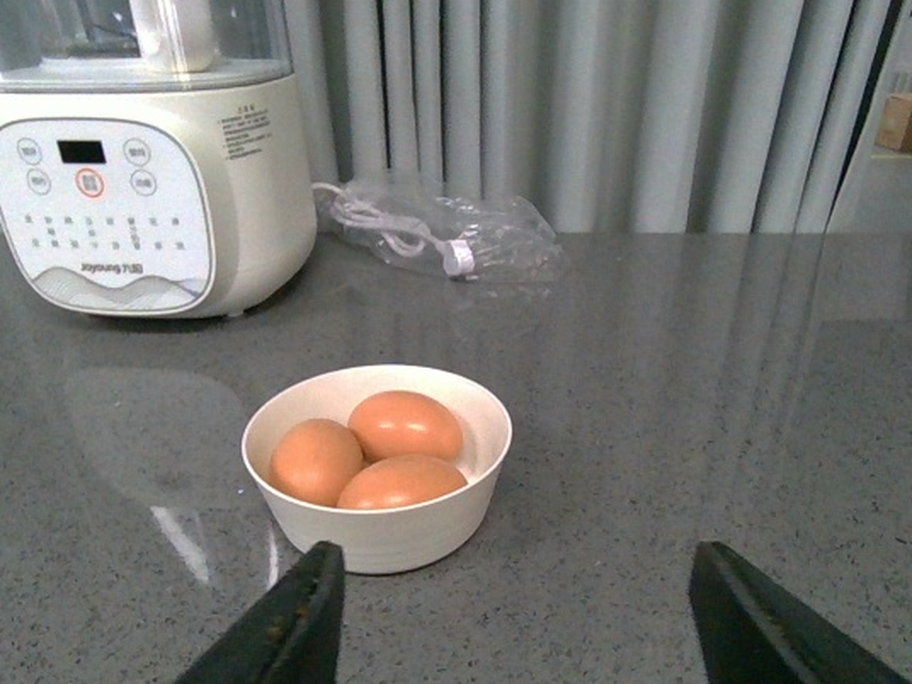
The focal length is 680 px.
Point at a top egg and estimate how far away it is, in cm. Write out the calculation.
Location: (393, 424)
Endpoints: (347, 425), (460, 425)
Apparent span = 460 − 347 = 113 px
Physical span ≈ 5.3 cm
Depth = focal length × physical span / apparent span = 680 × 5.3 / 113 = 31.9 cm
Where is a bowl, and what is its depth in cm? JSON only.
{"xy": [399, 540], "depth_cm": 26.3}
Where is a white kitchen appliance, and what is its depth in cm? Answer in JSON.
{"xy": [148, 169], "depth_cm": 42.4}
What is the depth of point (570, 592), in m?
0.276
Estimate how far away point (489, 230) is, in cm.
57.8
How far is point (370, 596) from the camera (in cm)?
27.6
